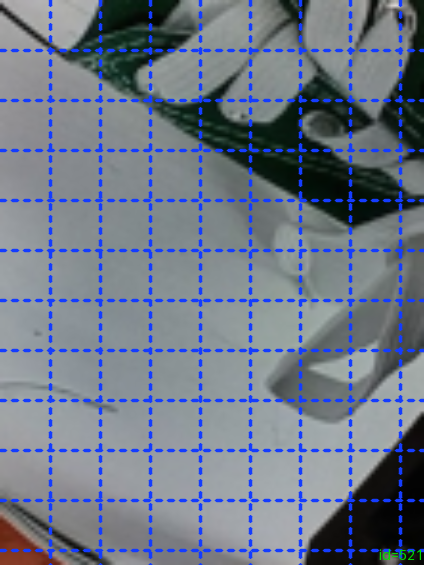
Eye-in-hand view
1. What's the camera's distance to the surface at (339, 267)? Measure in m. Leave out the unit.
0.216
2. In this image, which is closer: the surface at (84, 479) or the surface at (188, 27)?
surface at (188, 27)
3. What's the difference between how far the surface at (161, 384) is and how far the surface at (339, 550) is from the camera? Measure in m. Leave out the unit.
0.170
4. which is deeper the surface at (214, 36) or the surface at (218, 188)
surface at (218, 188)
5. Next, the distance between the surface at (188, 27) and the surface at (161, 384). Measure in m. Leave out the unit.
0.202
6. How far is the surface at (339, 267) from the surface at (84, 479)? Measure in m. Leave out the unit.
0.257
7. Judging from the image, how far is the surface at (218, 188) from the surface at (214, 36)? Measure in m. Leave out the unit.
0.092
